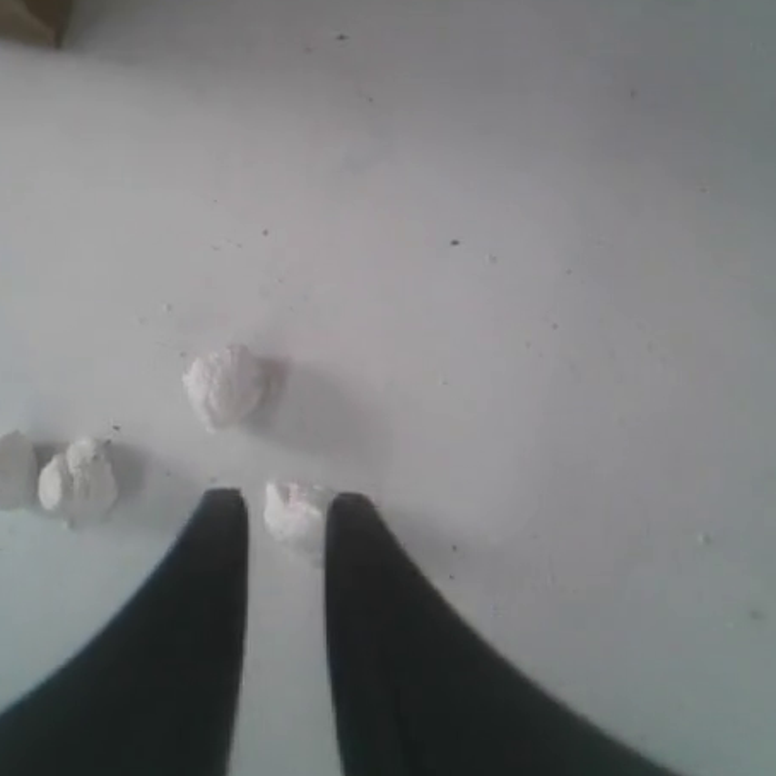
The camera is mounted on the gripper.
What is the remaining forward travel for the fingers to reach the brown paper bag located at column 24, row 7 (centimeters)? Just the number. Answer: 11.9
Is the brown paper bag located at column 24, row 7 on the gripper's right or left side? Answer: left
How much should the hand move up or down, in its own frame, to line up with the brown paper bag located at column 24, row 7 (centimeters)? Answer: 7.7 up
